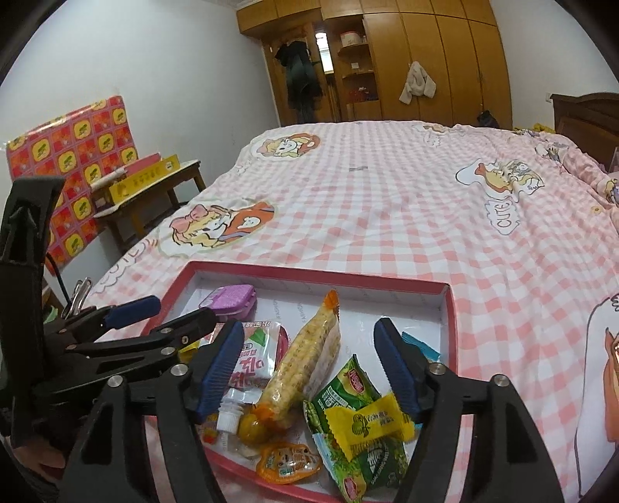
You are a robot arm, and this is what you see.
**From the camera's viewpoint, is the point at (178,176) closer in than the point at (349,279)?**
no

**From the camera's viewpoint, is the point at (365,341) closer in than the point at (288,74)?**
yes

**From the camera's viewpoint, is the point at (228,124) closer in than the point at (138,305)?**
no

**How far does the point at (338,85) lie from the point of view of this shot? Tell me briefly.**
93.2 in.

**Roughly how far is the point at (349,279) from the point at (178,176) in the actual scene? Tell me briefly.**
Around 51.1 in.

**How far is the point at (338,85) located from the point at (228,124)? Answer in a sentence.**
It's about 57.8 in.

